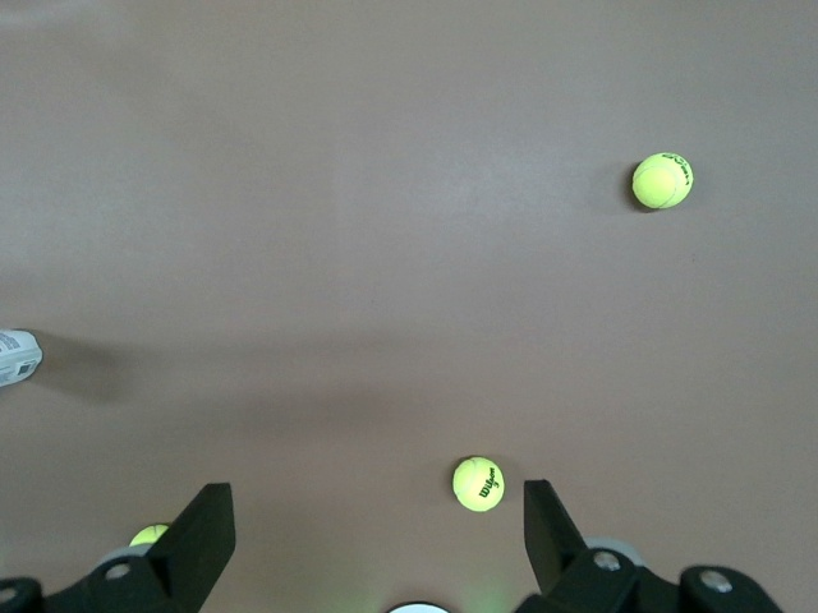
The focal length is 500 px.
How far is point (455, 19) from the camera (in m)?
0.622
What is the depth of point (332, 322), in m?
0.675
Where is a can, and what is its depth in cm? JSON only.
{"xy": [17, 356], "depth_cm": 63.5}
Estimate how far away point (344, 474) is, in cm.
70.1
